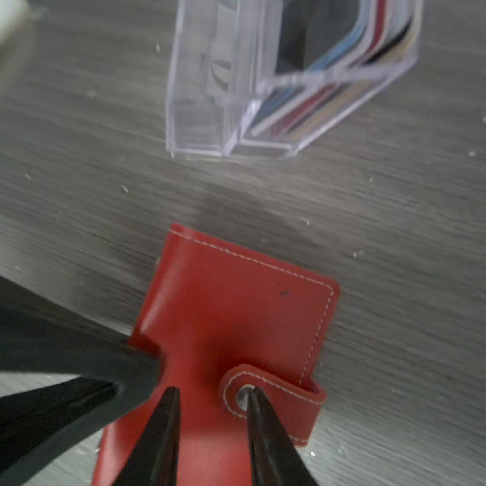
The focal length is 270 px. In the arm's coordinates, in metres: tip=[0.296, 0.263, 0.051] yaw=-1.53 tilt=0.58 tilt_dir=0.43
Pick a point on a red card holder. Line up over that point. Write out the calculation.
Red card holder: at (236, 312)
Going straight down, the gripper lands at: (219, 388)
Gap right in the picture ≈ 0.006 m
Gap up in the picture ≈ 0.027 m
Picture right, in the arm's axes = (cos(yaw), sin(yaw)) = (cos(-1.53), sin(-1.53)) = (0.041, -0.999)
Picture up, in the arm's axes = (-sin(yaw), cos(yaw)) = (0.999, 0.041)
Move = gap right × picture right + gap up × picture up = 0.006 × (0.041, -0.999) + 0.027 × (0.999, 0.041) = (0.027, -0.005) m
Target = tip + move = (0.296, 0.263) + (0.027, -0.005) = (0.323, 0.258) m
Length of the move = √(0.027² + (-0.005)²) = 0.027 m
Lined up already (within 0.02 m)? 0.027 ≥ 0.02, so no
